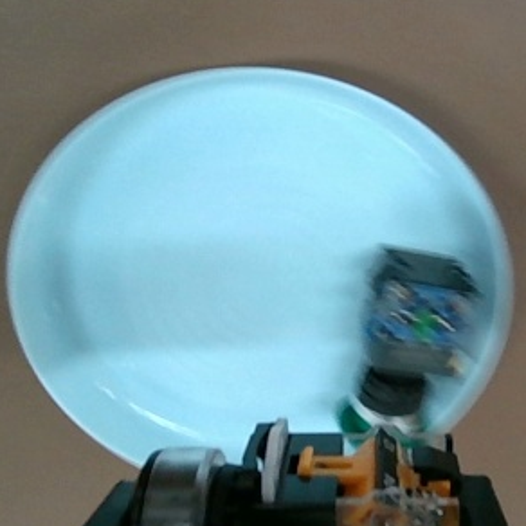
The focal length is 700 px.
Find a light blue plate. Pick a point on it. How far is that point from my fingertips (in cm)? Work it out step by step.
Where the fingertips would meet: at (304, 506), depth ≈ 16.4 cm
Light blue plate: at (200, 233), depth ≈ 26.4 cm
Forward = object depth - fingertip depth = 26.4 - 16.4 = 10.0 cm
Right of the fingertips ≈ -4.5 cm
Down from the fingertips ≈ -6.6 cm
Total distance = sqrt(forward^2 + right^2 + down^2) = sqrt(10.0^2 + (-4.5)^2 + (-6.6)^2) = 12.8 cm
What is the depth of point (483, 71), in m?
0.245
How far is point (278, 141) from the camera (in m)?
0.249
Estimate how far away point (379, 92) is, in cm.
24.7
